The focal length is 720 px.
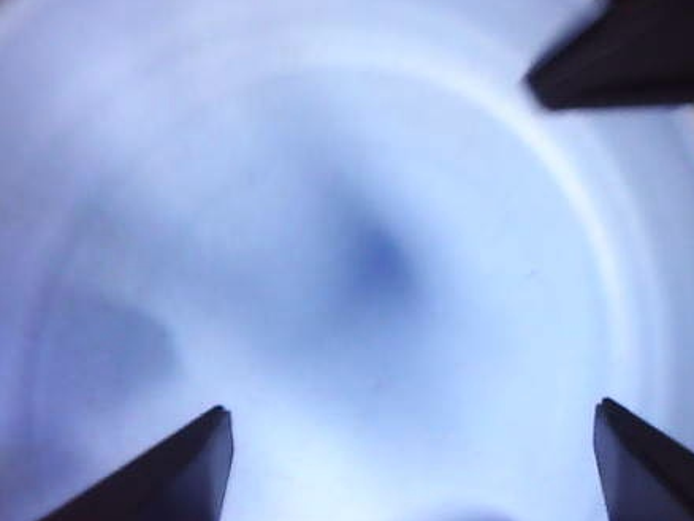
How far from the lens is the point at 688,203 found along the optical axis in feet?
0.635

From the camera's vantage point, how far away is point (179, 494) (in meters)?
0.103

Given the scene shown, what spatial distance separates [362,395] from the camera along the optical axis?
17.9 cm

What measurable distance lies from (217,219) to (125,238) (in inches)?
0.79

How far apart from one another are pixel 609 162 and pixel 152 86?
12.0 centimetres

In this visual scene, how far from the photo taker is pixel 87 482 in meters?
0.161

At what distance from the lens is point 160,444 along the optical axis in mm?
112

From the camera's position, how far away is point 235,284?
6.75 inches

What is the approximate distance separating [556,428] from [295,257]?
0.086 meters

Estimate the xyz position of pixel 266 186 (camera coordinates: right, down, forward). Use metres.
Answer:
(-0.019, -0.018, 0.175)

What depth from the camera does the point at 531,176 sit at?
19.5 cm

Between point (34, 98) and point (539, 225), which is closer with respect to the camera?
point (34, 98)

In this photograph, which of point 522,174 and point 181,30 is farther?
point 522,174

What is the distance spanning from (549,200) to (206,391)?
103 mm

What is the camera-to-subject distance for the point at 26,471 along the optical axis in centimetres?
15.7

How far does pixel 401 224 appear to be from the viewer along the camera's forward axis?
18.4 centimetres

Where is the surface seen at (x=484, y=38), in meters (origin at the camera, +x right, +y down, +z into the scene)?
(0.036, -0.058, 0.184)

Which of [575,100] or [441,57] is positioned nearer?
[575,100]

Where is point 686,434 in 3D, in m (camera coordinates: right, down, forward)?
(0.092, 0.047, 0.188)

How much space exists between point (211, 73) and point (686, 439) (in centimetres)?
15.5
